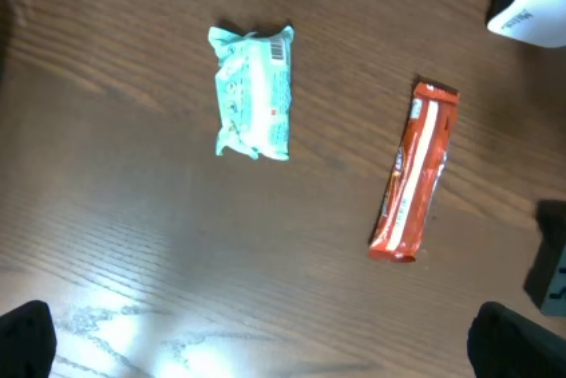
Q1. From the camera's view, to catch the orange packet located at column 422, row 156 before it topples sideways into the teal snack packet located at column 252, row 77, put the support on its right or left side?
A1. left

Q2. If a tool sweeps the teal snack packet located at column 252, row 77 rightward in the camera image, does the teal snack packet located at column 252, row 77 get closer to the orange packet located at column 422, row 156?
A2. yes

